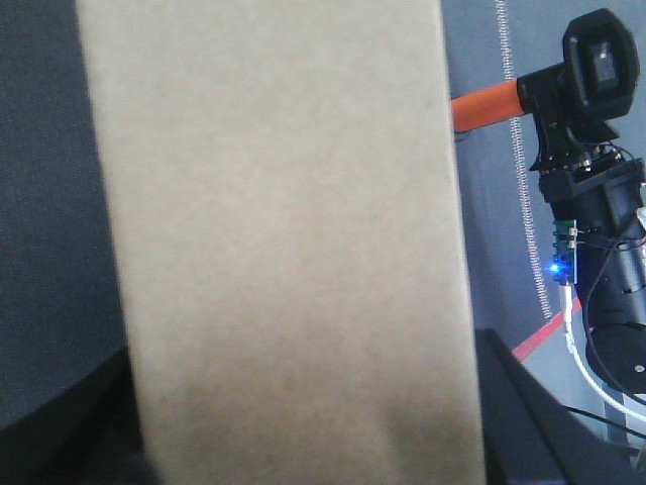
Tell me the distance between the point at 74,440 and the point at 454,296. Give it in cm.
The distance is about 6cm.

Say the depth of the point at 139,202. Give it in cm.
I'd say 8cm.

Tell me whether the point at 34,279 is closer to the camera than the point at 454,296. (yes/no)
No.

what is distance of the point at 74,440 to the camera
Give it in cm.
Estimated at 7cm.

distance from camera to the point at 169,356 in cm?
I'd estimate 8cm.

